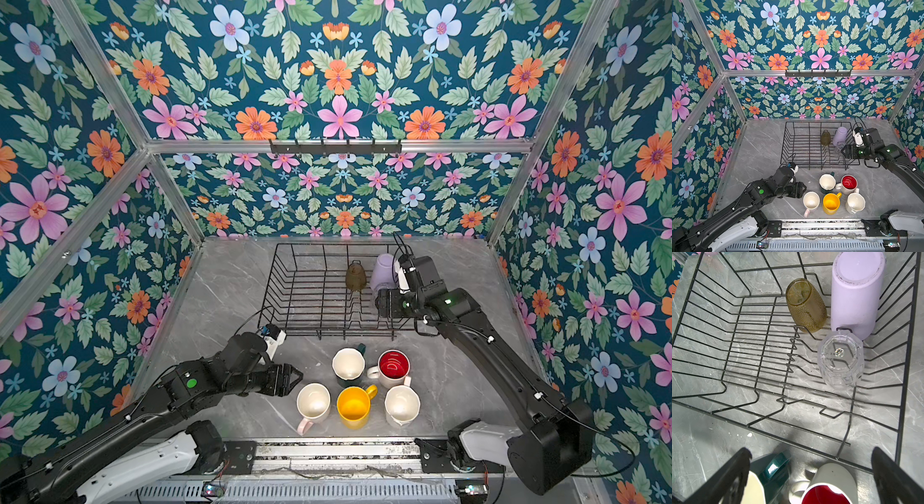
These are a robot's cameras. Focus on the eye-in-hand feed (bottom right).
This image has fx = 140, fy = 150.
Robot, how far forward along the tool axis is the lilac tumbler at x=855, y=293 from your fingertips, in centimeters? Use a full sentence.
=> The axial distance from the jaws to the lilac tumbler at x=855, y=293 is 13.0 centimeters.
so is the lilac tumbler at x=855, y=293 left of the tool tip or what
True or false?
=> False
